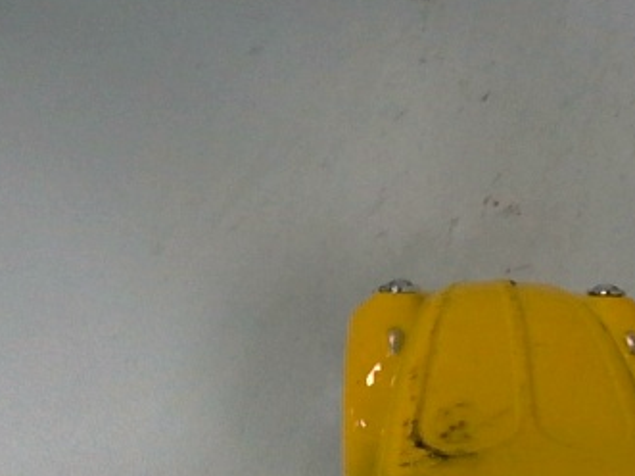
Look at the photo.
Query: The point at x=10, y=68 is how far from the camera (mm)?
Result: Depth: 147 millimetres.
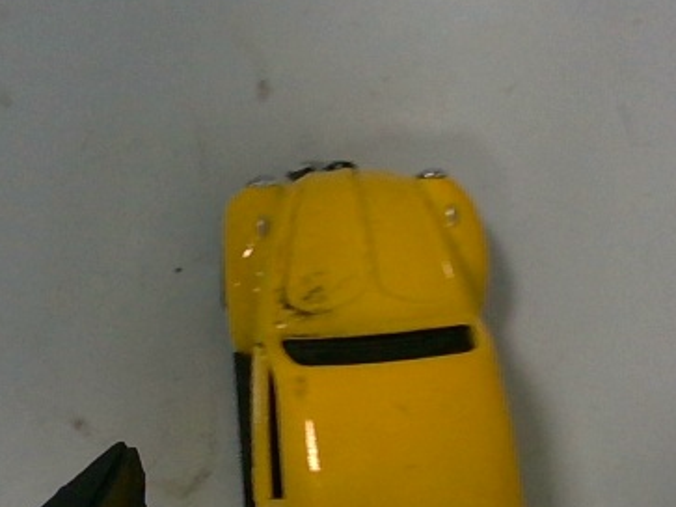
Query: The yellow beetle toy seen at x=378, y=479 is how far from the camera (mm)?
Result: Depth: 100 millimetres.
